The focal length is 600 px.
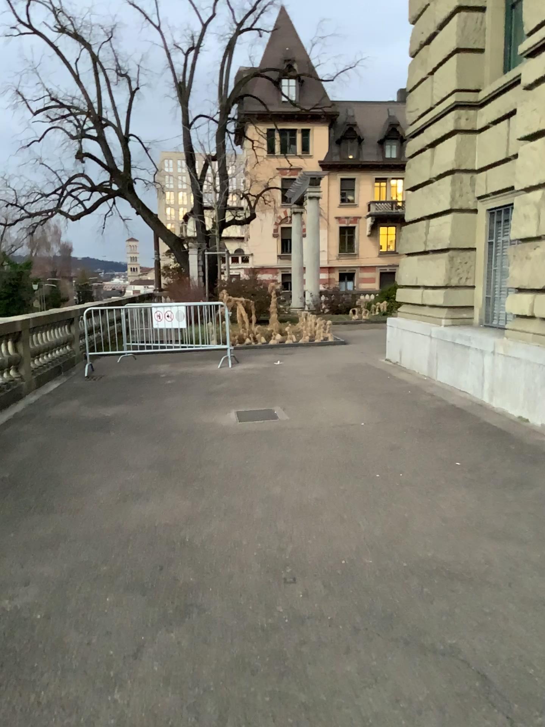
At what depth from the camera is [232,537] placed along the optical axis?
345 centimetres

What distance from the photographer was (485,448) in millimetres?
4832

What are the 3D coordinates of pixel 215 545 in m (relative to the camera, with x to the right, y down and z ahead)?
(-0.31, 1.06, 3.35)

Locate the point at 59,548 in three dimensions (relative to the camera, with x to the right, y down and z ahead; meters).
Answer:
(-1.20, 1.09, 3.39)

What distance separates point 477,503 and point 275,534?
1.32 metres

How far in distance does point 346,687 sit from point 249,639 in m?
0.48

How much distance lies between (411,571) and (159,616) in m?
1.24

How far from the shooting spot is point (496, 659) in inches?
90.6

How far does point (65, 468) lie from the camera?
4.82 metres

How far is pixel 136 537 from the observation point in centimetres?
350

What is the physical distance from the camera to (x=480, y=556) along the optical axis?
3.10 metres

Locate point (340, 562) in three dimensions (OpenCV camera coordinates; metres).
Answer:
(0.36, 1.07, 3.10)

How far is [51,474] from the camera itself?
15.4 ft

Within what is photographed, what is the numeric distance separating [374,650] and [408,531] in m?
1.14

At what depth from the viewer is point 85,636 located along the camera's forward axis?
2549mm

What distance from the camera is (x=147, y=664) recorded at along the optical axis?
2350 millimetres
